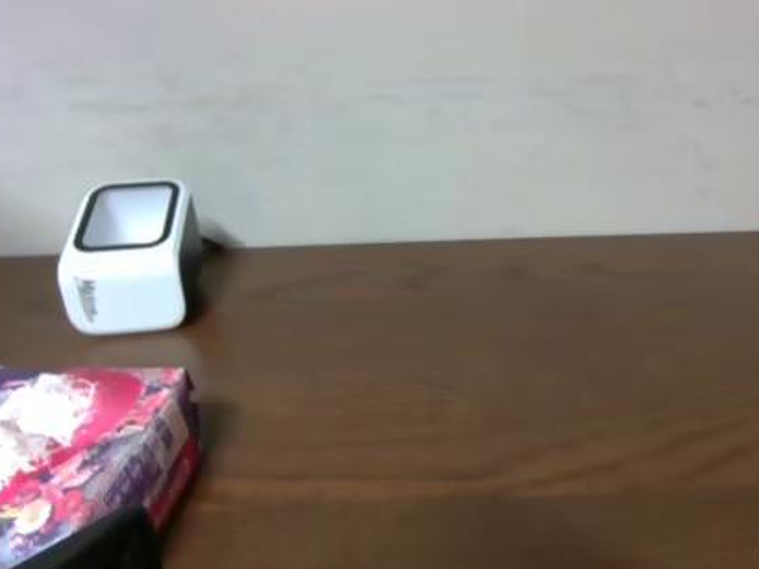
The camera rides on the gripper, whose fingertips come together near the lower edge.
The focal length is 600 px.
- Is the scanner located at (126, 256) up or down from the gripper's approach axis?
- Down.
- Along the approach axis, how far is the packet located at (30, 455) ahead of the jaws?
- ~14.7 cm.
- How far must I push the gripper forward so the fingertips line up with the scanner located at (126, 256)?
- ~35.5 cm.
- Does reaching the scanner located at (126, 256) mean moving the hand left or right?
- Left.
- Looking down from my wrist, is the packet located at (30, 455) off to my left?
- Yes.
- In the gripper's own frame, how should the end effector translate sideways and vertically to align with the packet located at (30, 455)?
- 18.9 cm to the left; 9.1 cm down.
